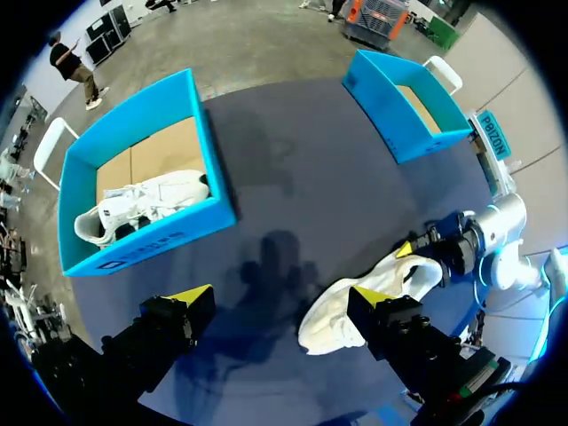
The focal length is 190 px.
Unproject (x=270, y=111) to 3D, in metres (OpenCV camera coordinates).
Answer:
(-0.029, -0.251, 0.394)

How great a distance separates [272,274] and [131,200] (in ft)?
0.91

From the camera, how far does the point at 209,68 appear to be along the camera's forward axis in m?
1.38

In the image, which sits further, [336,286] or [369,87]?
[369,87]

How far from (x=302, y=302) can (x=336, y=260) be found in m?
0.10

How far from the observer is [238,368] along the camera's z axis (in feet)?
0.92

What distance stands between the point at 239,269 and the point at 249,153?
230 mm

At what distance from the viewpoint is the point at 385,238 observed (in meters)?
0.36

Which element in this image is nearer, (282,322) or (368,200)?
(282,322)

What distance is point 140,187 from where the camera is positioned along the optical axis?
0.24m

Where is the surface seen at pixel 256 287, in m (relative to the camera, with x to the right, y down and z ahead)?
(-0.046, 0.125, 0.319)

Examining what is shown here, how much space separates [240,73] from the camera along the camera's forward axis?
1.39 m

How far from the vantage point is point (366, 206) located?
1.211 ft

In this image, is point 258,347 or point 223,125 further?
point 223,125

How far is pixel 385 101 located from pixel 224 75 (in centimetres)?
169.4

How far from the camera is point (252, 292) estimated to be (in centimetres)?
31.6

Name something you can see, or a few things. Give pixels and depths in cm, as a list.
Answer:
- sneaker (335, 314): 26.3 cm

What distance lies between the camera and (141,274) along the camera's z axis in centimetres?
29.6
